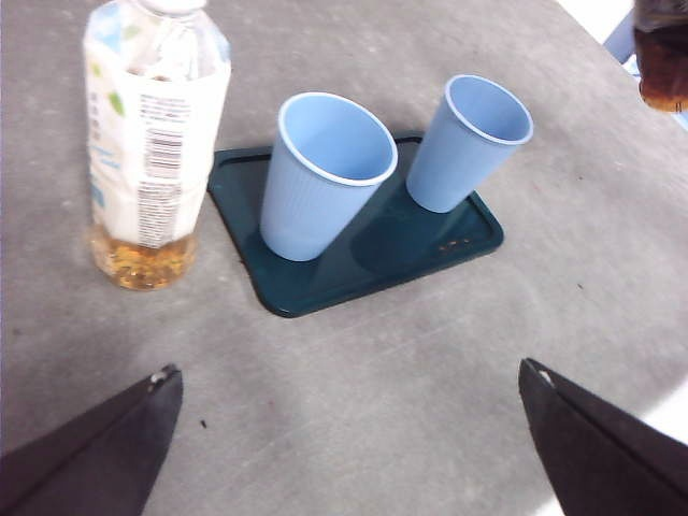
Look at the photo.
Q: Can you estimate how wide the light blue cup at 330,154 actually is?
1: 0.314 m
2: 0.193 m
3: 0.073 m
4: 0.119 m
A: 3
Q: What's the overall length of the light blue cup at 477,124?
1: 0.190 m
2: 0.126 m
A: 2
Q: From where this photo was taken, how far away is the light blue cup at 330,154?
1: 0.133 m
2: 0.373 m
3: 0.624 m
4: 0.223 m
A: 2
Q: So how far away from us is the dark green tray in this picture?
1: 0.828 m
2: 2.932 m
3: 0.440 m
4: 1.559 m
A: 3
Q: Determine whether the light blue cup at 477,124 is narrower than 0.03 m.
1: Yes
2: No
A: 2
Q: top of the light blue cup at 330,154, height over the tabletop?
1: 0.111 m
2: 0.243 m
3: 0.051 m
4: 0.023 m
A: 1
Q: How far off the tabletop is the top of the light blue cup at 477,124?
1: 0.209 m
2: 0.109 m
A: 2
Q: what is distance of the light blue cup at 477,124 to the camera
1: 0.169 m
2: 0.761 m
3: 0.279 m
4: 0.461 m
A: 4
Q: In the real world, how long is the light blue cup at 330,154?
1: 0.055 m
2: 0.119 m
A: 2
